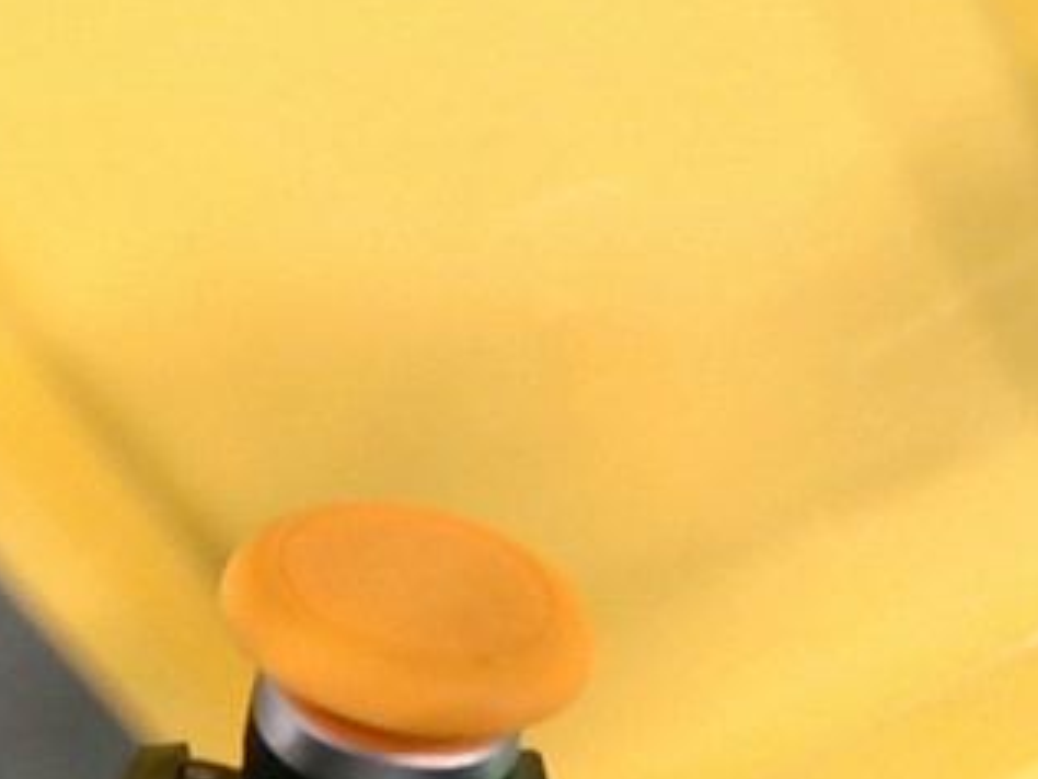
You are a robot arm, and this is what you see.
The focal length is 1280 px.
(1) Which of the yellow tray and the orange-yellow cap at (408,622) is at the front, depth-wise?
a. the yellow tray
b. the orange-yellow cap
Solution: b. the orange-yellow cap
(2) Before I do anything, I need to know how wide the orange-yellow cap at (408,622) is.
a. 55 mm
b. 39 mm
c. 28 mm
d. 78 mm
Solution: b. 39 mm
